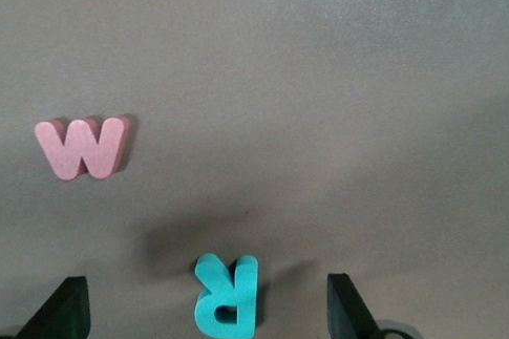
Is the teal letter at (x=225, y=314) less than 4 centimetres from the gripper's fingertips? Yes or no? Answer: Yes
